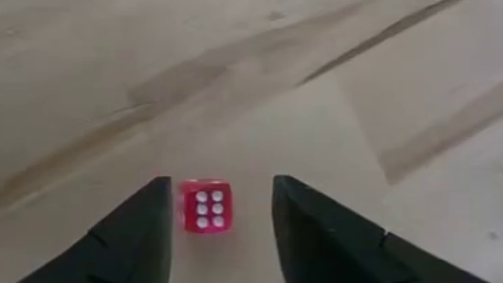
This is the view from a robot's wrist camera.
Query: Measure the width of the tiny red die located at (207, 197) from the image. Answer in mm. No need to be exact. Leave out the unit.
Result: 14
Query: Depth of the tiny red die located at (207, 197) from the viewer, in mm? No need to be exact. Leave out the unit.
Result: 130
